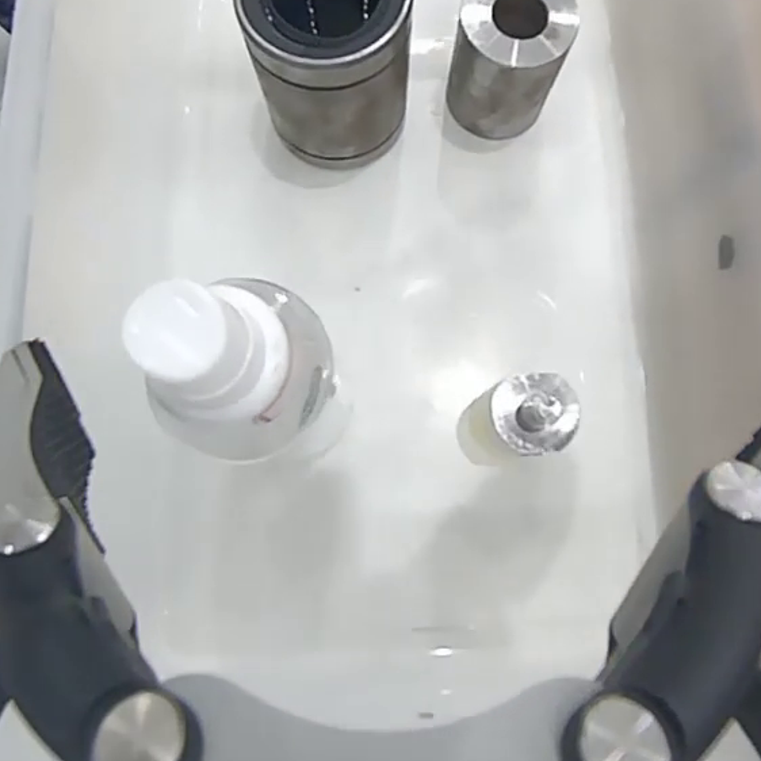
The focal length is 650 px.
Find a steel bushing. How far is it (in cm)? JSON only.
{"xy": [515, 50], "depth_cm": 20.2}
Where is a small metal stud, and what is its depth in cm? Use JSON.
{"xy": [523, 416], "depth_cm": 18.1}
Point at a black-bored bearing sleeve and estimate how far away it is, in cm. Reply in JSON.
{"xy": [322, 44], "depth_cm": 18.0}
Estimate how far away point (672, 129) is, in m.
0.221
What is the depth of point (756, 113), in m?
0.169
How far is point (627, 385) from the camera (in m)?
0.233
